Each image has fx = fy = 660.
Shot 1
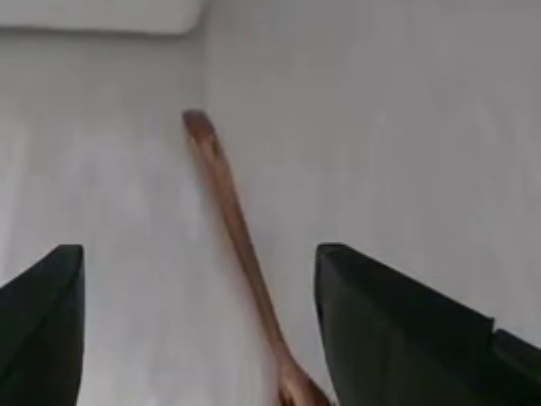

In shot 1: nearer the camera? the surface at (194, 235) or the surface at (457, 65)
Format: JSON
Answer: {"answer": "surface at (194, 235)"}
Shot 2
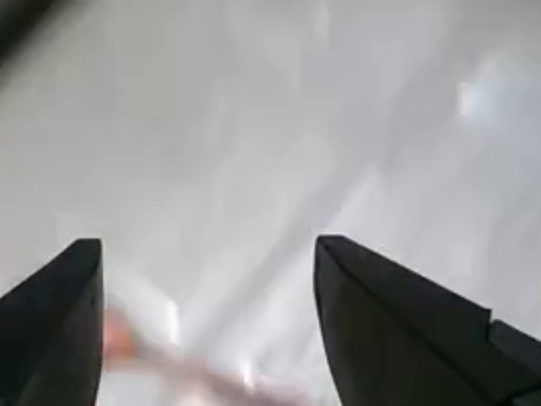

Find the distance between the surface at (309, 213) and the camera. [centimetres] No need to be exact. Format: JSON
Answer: {"answer_cm": 31}
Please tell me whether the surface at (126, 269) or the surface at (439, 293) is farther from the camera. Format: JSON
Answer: {"answer": "surface at (126, 269)"}
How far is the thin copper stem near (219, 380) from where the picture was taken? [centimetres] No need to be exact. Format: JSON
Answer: {"answer_cm": 28}
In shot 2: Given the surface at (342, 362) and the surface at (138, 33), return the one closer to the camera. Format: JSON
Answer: {"answer": "surface at (342, 362)"}
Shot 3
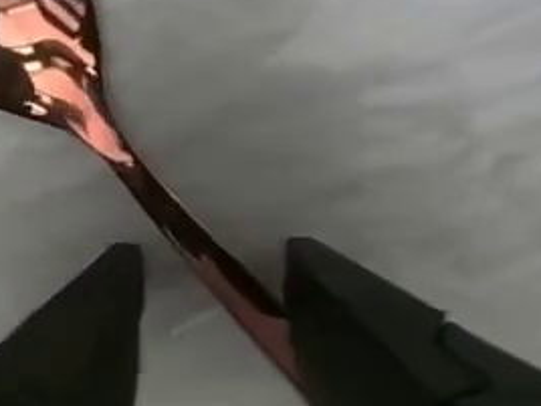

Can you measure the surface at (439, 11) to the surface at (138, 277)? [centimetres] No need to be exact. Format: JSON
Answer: {"answer_cm": 6}
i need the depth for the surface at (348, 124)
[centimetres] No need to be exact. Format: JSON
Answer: {"answer_cm": 10}
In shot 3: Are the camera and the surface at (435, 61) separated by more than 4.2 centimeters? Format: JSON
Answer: {"answer": true}
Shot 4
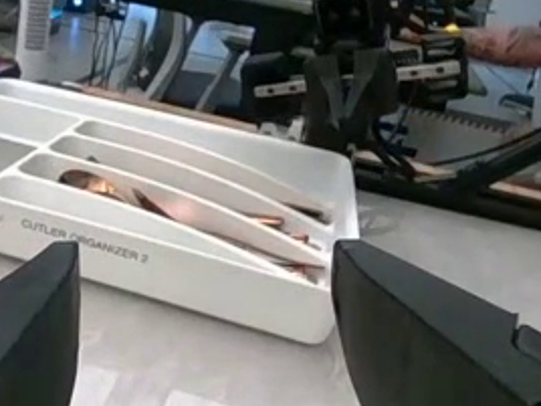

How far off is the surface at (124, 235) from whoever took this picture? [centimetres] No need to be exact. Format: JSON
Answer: {"answer_cm": 42}
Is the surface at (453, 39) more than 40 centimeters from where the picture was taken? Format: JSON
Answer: {"answer": true}
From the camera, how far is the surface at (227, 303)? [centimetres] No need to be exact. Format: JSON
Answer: {"answer_cm": 43}
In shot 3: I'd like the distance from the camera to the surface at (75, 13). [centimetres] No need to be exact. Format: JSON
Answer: {"answer_cm": 8}
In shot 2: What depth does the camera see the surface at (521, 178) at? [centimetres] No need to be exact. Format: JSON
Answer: {"answer_cm": 32}
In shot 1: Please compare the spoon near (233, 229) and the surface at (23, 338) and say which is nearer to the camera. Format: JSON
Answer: {"answer": "surface at (23, 338)"}
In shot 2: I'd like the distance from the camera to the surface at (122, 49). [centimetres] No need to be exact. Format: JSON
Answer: {"answer_cm": 35}
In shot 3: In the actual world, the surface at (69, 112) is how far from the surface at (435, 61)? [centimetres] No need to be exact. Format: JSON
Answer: {"answer_cm": 5}
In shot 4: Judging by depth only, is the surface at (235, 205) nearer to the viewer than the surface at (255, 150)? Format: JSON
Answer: {"answer": true}
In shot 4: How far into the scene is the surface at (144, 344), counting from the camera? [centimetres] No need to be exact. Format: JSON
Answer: {"answer_cm": 39}
